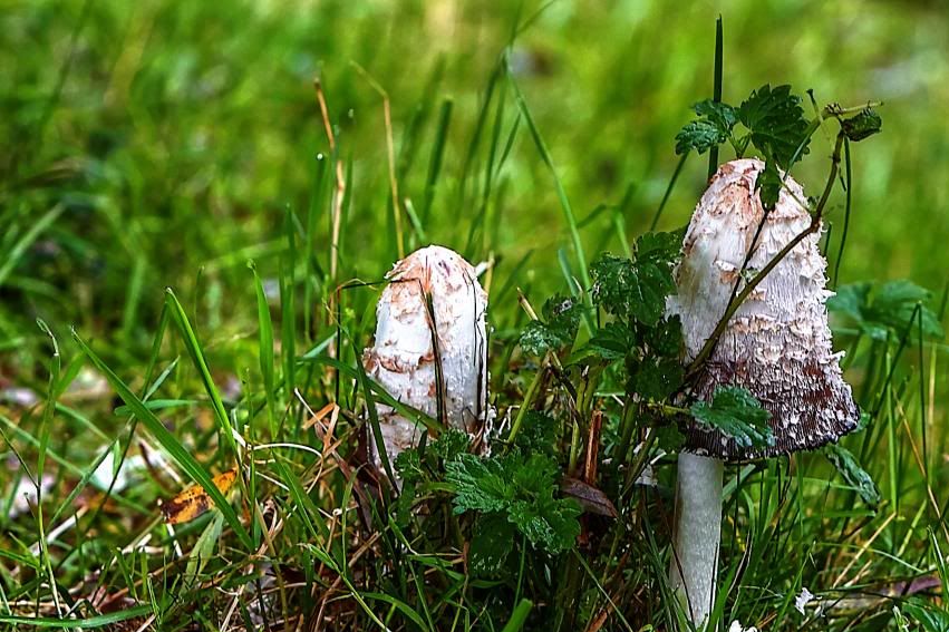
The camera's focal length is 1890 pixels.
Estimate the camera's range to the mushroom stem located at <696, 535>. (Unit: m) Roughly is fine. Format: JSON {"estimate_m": 0.69}
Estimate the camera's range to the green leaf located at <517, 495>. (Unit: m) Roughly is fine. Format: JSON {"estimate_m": 0.64}
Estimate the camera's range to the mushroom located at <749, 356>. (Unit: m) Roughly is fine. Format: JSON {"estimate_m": 0.64}
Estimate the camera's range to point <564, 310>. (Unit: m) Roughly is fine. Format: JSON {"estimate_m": 0.66}
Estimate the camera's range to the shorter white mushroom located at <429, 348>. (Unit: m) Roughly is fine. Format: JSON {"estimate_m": 0.69}
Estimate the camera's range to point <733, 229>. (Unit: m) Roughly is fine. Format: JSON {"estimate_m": 0.63}
